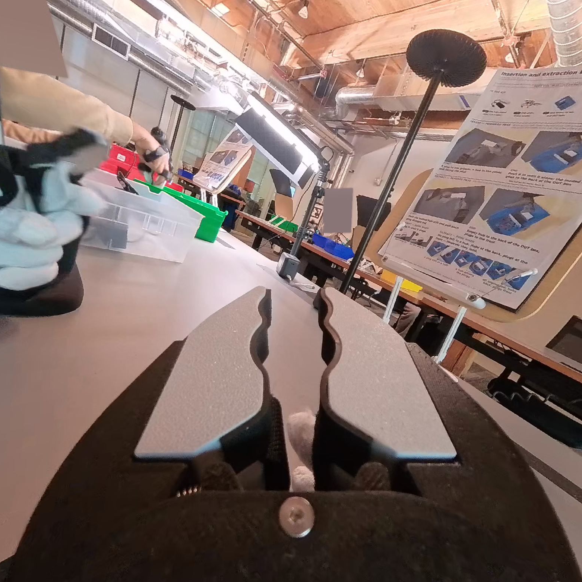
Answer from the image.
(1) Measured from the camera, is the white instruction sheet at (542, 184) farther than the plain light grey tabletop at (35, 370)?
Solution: Yep
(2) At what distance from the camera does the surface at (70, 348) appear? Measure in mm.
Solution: About 251 mm
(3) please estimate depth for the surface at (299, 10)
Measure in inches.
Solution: About 171.9 in
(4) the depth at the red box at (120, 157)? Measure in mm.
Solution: About 945 mm
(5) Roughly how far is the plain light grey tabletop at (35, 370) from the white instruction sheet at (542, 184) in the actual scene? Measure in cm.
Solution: About 69.4 cm
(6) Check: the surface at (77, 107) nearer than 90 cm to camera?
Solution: Yep
